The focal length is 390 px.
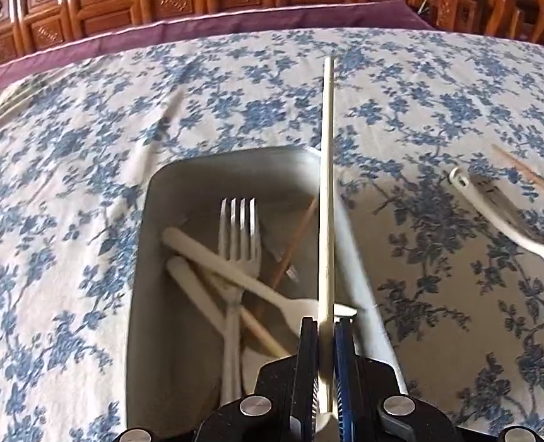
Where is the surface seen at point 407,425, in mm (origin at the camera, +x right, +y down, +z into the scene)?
(25, 39, 64)

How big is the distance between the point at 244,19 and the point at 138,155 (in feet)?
2.691

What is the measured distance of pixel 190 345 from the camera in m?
0.226

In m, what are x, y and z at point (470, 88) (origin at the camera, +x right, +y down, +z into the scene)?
(0.257, -0.180, 0.445)

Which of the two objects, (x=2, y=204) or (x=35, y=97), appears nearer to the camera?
(x=2, y=204)

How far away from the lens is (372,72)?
47.6cm

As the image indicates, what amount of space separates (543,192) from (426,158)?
0.395 feet

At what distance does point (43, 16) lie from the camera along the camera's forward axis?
107.0 centimetres

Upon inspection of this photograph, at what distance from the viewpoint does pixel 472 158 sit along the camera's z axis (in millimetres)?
338

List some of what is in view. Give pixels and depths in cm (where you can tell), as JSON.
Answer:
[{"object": "pale chopstick", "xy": [327, 196]}, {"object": "grey utensil box", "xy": [226, 177], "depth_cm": 28.1}, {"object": "fork", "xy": [240, 233], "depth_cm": 25.1}]

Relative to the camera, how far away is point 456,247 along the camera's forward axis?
26.5cm

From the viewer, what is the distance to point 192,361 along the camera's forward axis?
219 millimetres

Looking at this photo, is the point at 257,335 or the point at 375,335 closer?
the point at 375,335

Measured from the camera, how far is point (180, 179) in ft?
0.893

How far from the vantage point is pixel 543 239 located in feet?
0.854

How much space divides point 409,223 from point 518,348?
12.6cm

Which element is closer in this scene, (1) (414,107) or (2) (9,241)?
(2) (9,241)

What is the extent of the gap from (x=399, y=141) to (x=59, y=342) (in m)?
0.343
